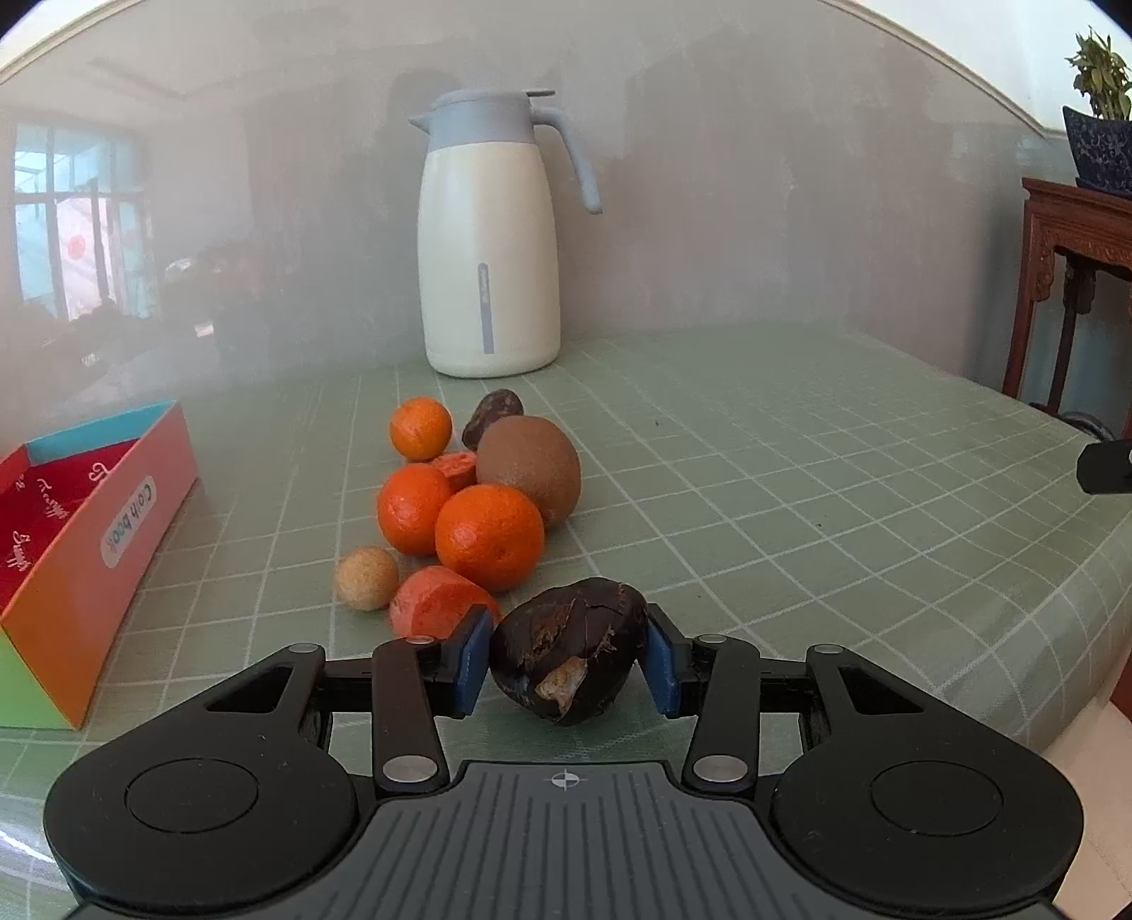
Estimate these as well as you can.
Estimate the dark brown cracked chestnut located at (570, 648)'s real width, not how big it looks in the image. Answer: It measures about 3.5 centimetres.
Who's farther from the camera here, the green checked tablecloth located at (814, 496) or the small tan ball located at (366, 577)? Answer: I'd go with the green checked tablecloth.
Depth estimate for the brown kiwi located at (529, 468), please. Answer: That's 22.7 centimetres.
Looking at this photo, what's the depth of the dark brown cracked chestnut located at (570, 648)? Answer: Roughly 12.8 centimetres from the viewpoint.
